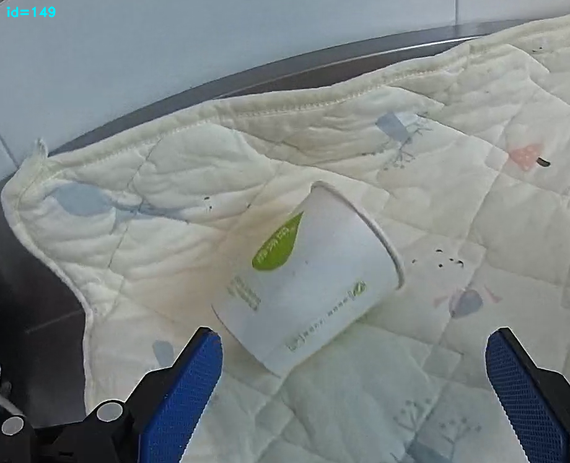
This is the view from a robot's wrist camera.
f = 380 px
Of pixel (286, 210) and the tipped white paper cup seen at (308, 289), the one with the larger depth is pixel (286, 210).
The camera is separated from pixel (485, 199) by 23.8 centimetres.
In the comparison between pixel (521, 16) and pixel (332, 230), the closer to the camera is pixel (332, 230).
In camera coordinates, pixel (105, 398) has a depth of 20.9 centimetres.
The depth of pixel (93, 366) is 22.9 centimetres.
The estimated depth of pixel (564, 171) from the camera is 23.1 centimetres.
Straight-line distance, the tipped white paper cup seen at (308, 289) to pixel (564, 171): 22.1 centimetres.
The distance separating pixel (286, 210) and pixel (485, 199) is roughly 13.7 centimetres.
